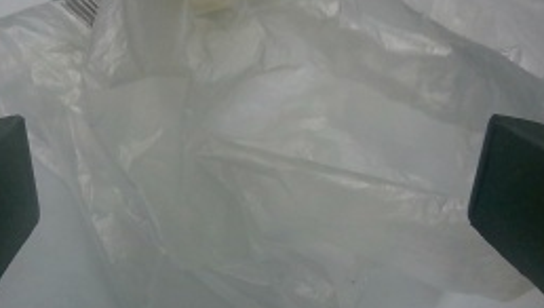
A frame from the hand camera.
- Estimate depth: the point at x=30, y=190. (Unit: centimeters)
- Approximately 8.4 cm
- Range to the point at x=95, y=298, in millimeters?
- Approximately 150 mm
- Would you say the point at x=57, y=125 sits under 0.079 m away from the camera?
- No
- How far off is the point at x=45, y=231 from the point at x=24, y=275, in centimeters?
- Approximately 1.8 cm
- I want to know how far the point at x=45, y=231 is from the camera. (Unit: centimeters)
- Approximately 15.9 cm
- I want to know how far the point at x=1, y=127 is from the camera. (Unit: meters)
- Approximately 0.077 m
